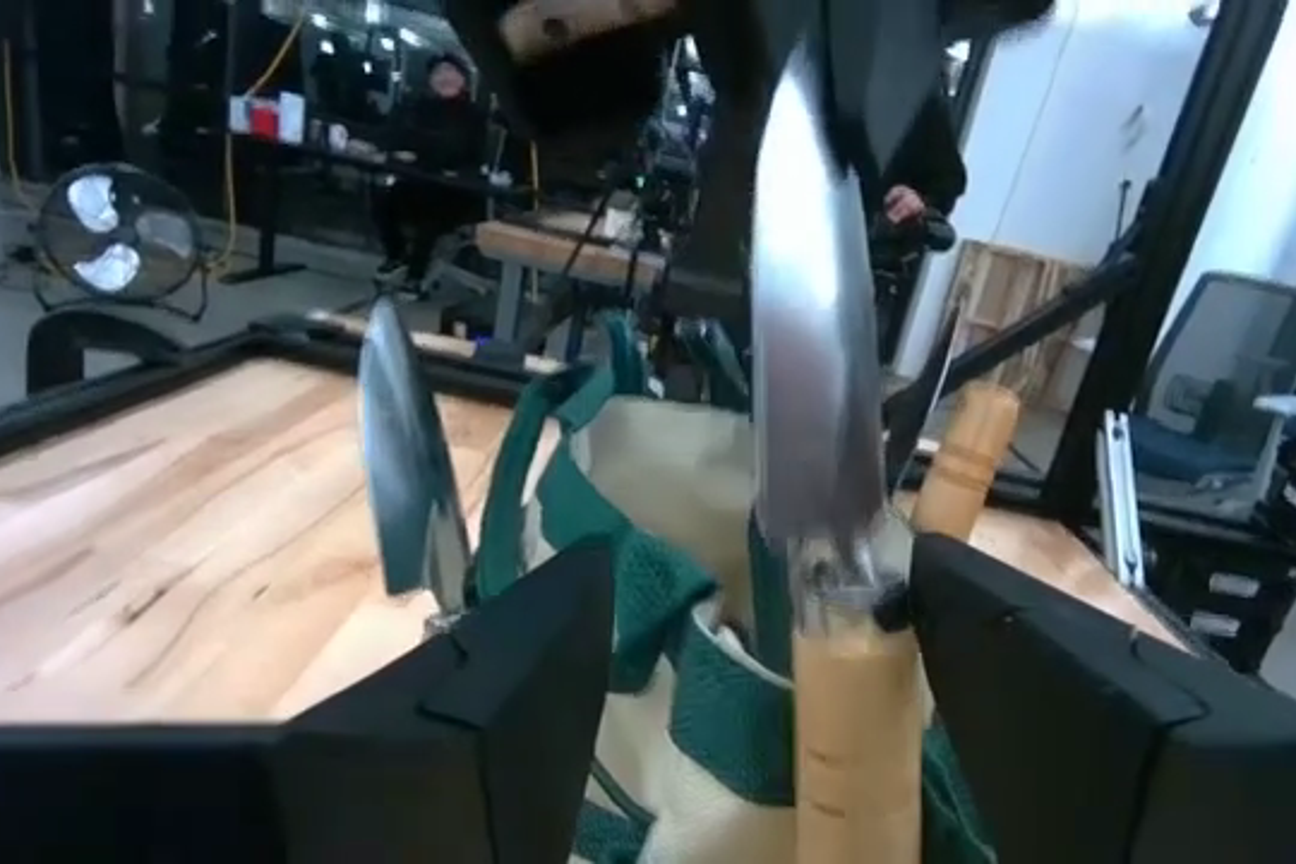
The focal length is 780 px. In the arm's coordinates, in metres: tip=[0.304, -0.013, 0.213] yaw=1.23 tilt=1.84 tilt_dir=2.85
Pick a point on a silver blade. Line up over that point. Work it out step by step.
Silver blade: at (812, 274)
Spot straight below the gripper: (768, 575)
Gap right in the image ≈ -0.002 m
Gap up in the image ≈ -0.006 m, ignoring height (the point only appears above the landing spot because of the viewpoint)
Image right, in the arm's axes = (cos(yaw), sin(yaw)) = (cos(1.23), sin(1.23)) = (0.334, 0.942)
Image up, in the arm's axes = (-sin(yaw), cos(yaw)) = (-0.942, 0.334)
Move = gap right × image right + gap up × image up = -0.002 × (0.334, 0.942) + (-0.006) × (-0.942, 0.334) = (0.005, -0.004) m
Target = tip + move = (0.304, -0.013) + (0.005, -0.004) = (0.309, -0.017) m
Distance to move = √(0.005² + (-0.004)²) = 0.006 m
Lined up to begin with (within 0.02 m)? 0.006 < 0.02, so yes
